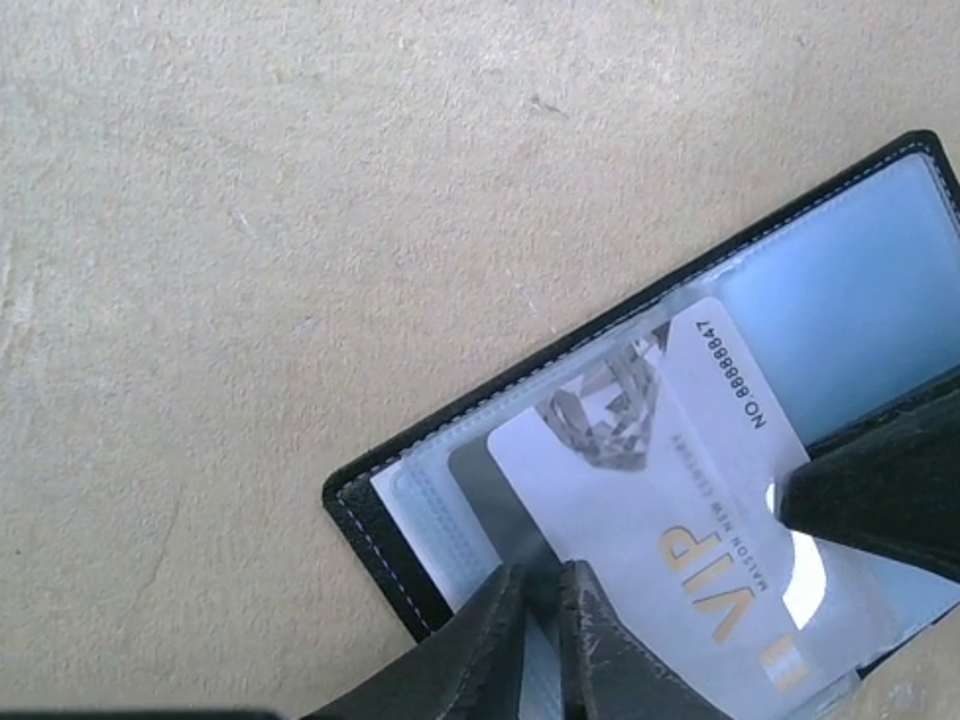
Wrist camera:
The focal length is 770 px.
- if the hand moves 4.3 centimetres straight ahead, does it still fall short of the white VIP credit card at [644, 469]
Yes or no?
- No.
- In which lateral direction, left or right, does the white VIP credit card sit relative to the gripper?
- Right.
